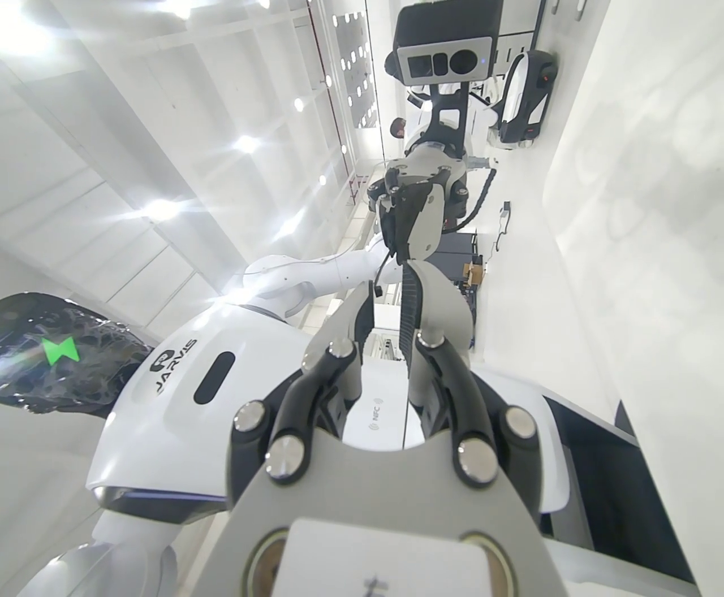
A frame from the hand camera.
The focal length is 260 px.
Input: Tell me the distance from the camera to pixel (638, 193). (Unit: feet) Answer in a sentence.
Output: The camera is 0.8 feet from pixel (638, 193).
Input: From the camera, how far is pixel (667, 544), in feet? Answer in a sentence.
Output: It's roughly 1.3 feet from the lens.
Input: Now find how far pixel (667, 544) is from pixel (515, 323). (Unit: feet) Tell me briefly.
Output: Roughly 8.9 feet.
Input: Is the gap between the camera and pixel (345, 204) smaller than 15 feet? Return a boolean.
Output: False
